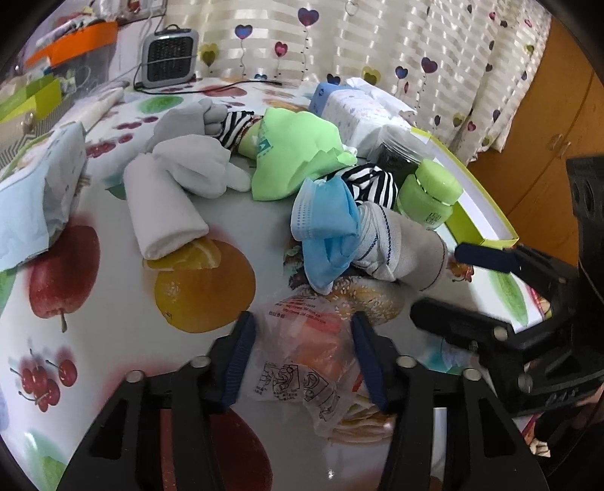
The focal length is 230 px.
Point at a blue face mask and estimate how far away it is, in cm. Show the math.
Position in the image: (324, 213)
Edge pixels: (294, 237), (359, 233)
Size in the image = sqrt((359 - 294)^2 + (237 - 233)^2) = 65 px
True size ≈ 3.1 cm
Depth = focal length * true size / size in the image = 230 * 3.1 / 65 = 11.0 cm
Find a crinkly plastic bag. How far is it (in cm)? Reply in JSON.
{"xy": [302, 358], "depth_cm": 10.7}
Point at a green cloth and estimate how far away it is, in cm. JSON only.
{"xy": [298, 145], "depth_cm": 18.2}
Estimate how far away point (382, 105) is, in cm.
24.0
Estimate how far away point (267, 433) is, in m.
0.09
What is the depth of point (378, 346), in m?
0.09
